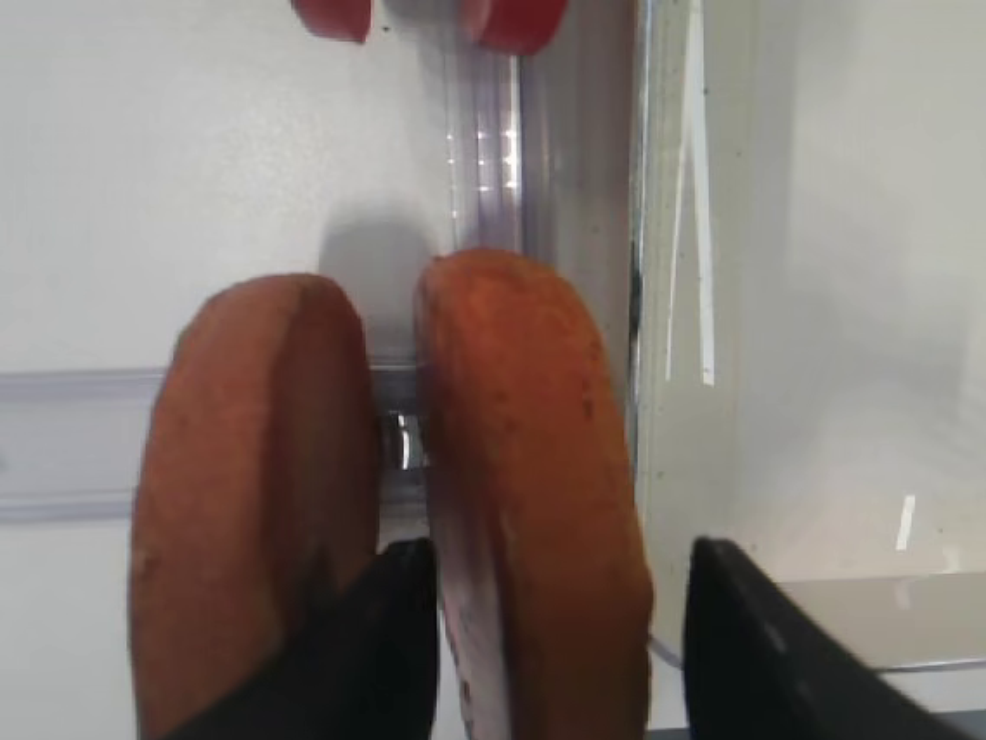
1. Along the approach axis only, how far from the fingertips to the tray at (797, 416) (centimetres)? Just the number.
7.9
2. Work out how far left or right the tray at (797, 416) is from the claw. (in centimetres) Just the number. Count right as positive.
5.6
